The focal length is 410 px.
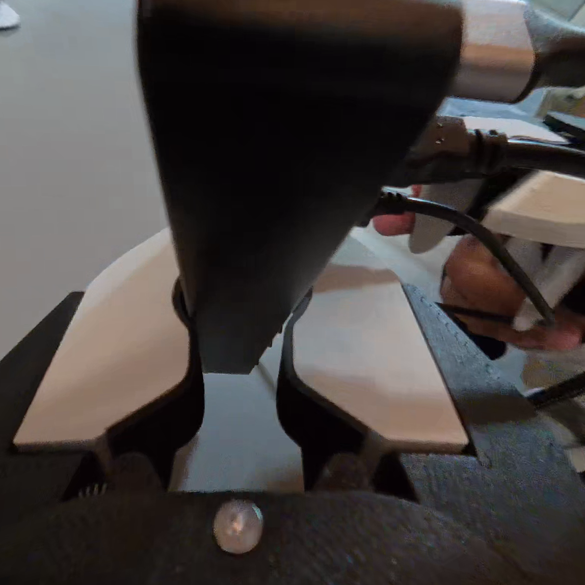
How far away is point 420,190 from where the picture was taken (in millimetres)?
172

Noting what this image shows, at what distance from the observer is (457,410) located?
0.074 meters

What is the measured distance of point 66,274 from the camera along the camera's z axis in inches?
7.70

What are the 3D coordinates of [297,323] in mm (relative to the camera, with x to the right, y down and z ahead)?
(1, 6, 86)

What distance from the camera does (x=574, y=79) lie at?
0.235ft

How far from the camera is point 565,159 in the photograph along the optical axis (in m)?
0.109

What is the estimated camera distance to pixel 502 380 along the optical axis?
0.079 meters

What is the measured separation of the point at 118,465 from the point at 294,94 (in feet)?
0.182

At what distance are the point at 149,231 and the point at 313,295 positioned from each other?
175 millimetres

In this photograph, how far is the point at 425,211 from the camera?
0.120m

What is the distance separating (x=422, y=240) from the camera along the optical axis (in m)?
0.183

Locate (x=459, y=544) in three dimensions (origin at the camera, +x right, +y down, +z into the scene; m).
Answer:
(0.019, 0.029, 0.055)

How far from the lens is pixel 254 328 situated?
0.301 feet

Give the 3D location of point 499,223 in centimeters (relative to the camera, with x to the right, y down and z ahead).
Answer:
(5.5, -2.0, 11.6)

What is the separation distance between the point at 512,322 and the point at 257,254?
17.5cm
